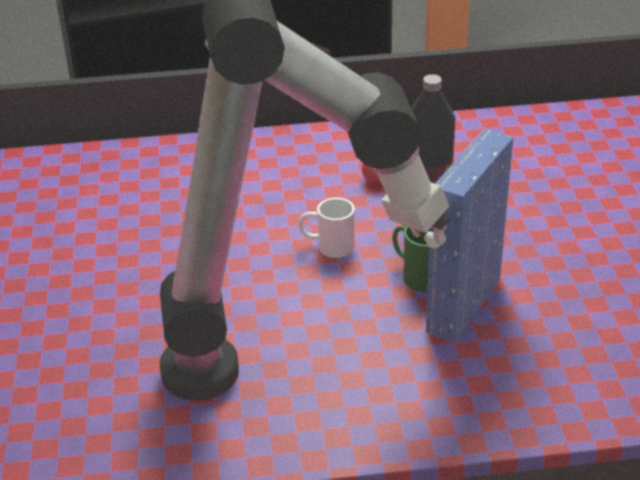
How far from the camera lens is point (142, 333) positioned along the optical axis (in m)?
1.950

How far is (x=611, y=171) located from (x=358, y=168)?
505 mm

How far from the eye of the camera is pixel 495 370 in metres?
1.860

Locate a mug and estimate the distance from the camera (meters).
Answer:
[333, 227], 2.059 meters

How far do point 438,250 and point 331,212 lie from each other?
13.71 inches

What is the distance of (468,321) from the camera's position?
6.395ft

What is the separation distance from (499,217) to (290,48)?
57.6cm

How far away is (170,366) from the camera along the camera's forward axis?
1834 millimetres

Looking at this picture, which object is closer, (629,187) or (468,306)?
(468,306)

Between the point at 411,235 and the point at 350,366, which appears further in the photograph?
the point at 411,235

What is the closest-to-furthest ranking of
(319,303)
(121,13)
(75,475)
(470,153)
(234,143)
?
(234,143) → (75,475) → (470,153) → (319,303) → (121,13)

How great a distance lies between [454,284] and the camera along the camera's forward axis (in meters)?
1.839

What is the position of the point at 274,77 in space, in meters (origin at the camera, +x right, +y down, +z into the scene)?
(-0.060, -0.215, 1.522)

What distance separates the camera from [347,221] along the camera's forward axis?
6.756ft

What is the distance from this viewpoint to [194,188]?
162.8 cm

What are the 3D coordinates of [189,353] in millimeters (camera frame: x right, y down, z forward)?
(-200, 174, 1767)

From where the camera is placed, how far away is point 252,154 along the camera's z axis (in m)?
2.377

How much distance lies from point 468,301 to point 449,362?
11.0 centimetres
